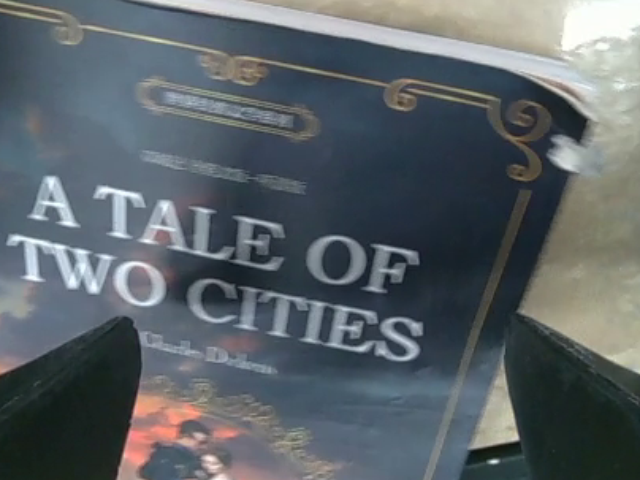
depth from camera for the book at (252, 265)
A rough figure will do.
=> 15 centimeters
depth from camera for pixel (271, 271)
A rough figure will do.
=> 15 centimeters
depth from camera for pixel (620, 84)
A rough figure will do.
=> 14 centimeters
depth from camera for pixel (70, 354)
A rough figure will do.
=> 12 centimeters
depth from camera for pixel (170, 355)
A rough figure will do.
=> 17 centimeters
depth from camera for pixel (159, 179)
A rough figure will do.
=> 15 centimeters
